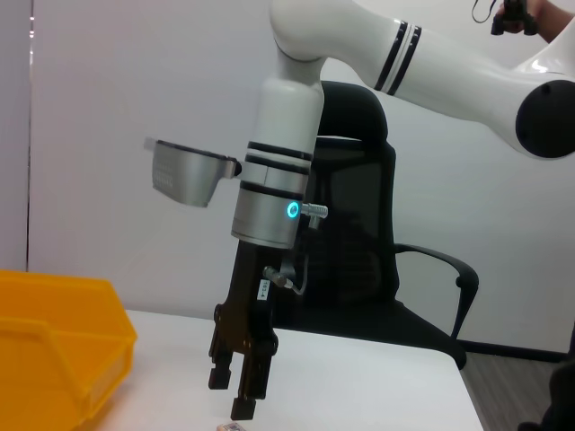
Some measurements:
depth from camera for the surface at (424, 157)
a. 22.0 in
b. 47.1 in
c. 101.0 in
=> c
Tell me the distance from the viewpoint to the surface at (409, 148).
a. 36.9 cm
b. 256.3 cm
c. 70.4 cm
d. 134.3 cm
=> b
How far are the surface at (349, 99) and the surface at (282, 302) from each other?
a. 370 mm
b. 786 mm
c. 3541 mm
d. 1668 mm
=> b
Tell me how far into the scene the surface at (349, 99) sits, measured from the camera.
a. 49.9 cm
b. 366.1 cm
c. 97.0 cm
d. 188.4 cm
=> d
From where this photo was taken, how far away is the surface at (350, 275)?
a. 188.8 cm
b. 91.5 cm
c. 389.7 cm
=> a
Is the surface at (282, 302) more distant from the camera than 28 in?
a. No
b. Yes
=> b
